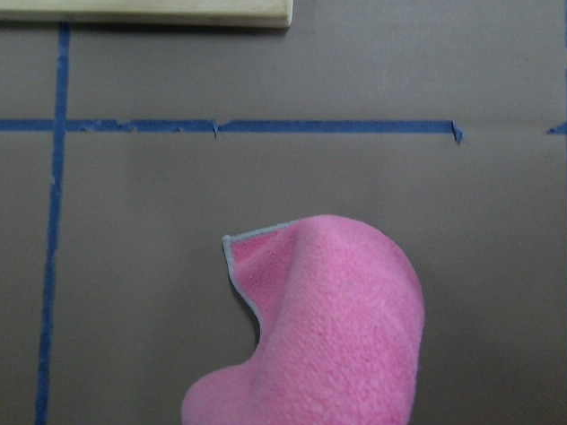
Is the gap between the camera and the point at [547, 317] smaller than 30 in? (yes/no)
yes
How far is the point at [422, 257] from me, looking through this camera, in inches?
12.2
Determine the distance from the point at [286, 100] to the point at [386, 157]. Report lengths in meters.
0.088
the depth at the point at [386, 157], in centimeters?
31.4
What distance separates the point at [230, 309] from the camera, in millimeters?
317
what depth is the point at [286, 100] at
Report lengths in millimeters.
322
